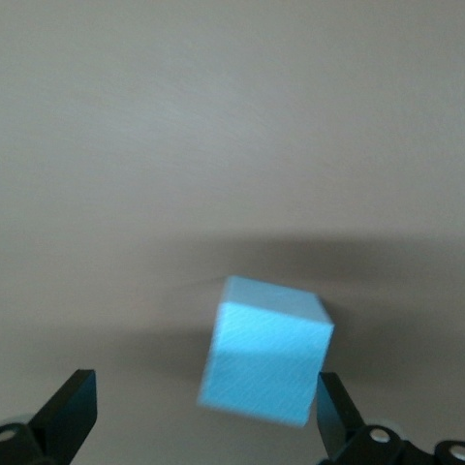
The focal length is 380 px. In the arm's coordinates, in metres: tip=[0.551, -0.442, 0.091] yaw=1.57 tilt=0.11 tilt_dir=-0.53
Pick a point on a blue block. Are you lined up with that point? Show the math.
Blue block: at (266, 351)
Spot straight below the gripper: (213, 354)
Gap right in the image ≈ 0.027 m
Gap up in the image ≈ 0.002 m
Image right, in the arm's axes = (cos(yaw), sin(yaw)) = (cos(1.57), sin(1.57)) = (0.001, 1.000)
Image up, in the arm's axes = (-sin(yaw), cos(yaw)) = (-1.000, 0.001)
Move = gap right × image right + gap up × image up = 0.027 × (0.001, 1.000) + 0.002 × (-1.000, 0.001) = (-0.002, 0.027) m
Goal = tip + move = (0.551, -0.442) + (-0.002, 0.027) = (0.549, -0.415) m
Length of the move = √((-0.002)² + 0.027²) = 0.027 m
Lined up (within 0.02 m)? 0.027 ≥ 0.02, so no
